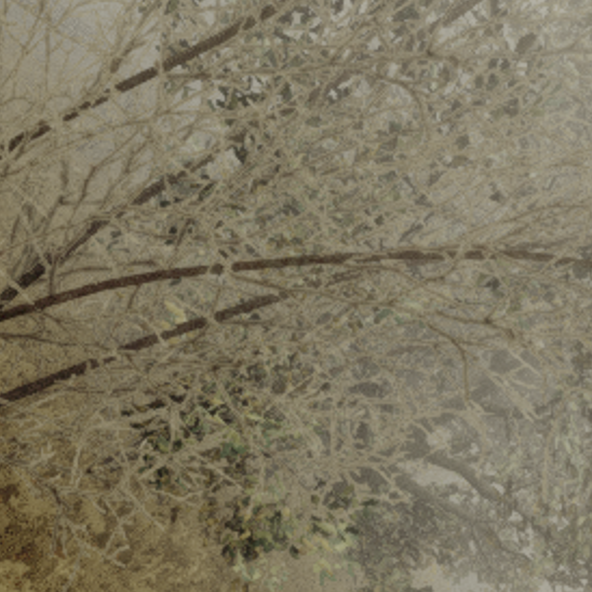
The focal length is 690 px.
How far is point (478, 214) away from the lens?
51.4 feet

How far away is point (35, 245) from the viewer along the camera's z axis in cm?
696

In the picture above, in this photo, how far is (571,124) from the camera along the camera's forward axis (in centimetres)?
1231

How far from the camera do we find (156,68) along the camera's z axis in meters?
5.30

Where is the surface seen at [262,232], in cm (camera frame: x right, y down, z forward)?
(-30, -54, 713)

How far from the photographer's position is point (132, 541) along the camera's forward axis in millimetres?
10048

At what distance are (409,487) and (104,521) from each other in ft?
18.2

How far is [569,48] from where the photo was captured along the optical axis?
691 centimetres

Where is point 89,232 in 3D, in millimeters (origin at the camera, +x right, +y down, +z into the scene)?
(-1985, -526, 7244)

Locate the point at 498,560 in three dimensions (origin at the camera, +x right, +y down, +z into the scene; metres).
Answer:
(4.42, 5.76, 13.94)

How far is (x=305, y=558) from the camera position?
15.5 metres

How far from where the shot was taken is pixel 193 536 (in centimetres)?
1104

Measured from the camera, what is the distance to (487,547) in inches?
526
